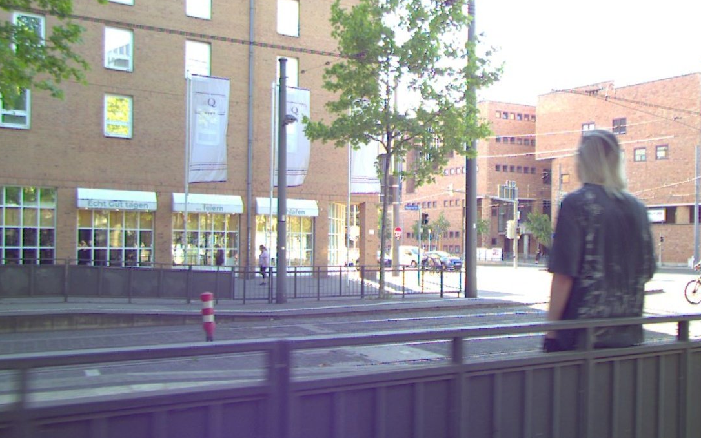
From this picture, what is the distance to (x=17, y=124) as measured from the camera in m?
25.8

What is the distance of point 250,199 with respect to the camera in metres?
30.2

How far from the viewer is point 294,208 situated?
102ft

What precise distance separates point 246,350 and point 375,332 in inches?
103

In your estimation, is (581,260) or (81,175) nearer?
(581,260)

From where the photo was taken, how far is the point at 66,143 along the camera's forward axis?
26.6 meters

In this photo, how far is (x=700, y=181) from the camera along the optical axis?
223 feet

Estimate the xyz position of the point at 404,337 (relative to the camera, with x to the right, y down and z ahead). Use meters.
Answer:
(0.90, 1.90, 10.55)

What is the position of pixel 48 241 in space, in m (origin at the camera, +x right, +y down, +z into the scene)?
(-12.30, 0.91, 26.39)

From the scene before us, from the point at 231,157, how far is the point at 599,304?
28.1m

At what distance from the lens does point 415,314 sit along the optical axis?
45.6ft

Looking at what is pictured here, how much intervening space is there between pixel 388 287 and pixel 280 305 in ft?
15.8

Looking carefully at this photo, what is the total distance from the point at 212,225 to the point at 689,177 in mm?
57922

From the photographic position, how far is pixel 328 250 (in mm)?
33367

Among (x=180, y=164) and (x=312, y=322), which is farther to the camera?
(x=180, y=164)

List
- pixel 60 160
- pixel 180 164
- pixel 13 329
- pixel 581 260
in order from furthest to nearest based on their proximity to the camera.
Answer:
pixel 180 164, pixel 60 160, pixel 13 329, pixel 581 260

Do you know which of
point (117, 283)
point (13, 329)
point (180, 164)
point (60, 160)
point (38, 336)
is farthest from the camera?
point (180, 164)

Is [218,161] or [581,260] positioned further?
[218,161]

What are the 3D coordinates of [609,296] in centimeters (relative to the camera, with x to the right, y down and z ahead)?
(116, 34, 282)

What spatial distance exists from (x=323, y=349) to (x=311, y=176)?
22983mm

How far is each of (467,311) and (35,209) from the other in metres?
19.6

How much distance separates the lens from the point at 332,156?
32.5 meters

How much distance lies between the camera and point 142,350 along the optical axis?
921 cm
